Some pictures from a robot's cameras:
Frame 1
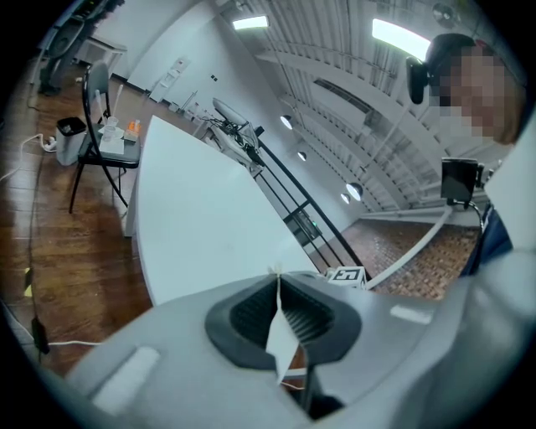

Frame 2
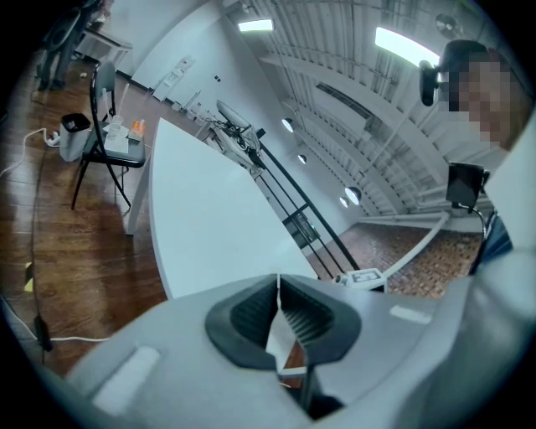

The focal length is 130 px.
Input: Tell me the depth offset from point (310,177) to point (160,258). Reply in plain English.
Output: About -182.6 inches.
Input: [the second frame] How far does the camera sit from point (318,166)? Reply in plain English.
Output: The depth is 183.6 inches.
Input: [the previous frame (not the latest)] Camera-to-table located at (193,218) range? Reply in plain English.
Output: The depth is 9.1 inches.
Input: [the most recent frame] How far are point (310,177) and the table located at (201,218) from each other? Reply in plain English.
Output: About 196.9 inches apart.
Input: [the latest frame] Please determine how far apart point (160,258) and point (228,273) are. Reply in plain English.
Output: They're about 4.9 inches apart.
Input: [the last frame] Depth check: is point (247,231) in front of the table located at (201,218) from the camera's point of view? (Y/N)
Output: N.
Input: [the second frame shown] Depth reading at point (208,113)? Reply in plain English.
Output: Close to 113.4 inches.
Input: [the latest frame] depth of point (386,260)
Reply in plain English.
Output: Depth: 65.4 inches.
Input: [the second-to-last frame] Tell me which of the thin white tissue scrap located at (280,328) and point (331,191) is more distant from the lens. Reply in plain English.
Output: Point (331,191) is farther.
